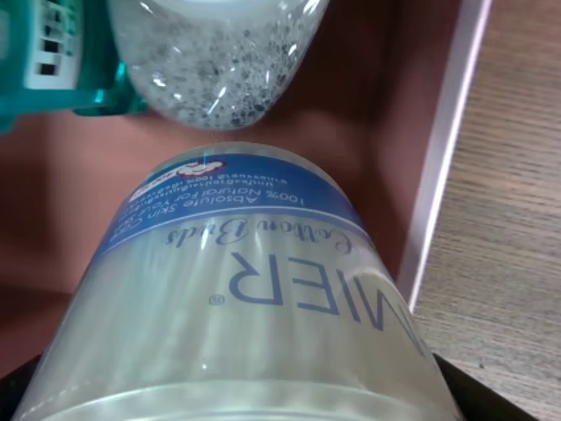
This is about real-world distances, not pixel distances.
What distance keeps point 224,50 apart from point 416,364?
64mm

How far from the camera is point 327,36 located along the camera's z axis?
183 millimetres

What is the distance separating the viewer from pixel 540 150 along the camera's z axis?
0.198 meters

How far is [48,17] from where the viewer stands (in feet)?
0.298

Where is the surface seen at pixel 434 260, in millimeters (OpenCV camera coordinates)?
(73, 24, 211)

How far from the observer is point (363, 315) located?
0.220 ft

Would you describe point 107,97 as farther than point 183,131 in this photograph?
No

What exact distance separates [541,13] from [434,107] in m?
0.115

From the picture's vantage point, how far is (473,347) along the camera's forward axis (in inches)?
8.80

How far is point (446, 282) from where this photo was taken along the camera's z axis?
21.4 cm

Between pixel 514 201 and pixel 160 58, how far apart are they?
0.180 meters

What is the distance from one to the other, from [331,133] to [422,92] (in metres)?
0.070

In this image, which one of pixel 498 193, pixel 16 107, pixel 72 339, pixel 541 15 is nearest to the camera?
pixel 72 339

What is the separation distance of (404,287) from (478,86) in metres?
0.115

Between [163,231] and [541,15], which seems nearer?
[163,231]

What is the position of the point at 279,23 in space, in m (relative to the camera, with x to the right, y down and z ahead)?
(0.000, -0.035, 0.081)

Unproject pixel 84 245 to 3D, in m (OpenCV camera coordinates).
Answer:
(-0.098, 0.017, 0.206)

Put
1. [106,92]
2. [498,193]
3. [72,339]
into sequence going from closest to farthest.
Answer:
[72,339] → [106,92] → [498,193]

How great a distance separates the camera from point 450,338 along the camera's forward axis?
0.222 m

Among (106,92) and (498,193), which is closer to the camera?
(106,92)

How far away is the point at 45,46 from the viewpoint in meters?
0.092

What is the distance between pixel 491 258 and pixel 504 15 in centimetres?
10.7

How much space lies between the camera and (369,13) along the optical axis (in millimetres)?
181
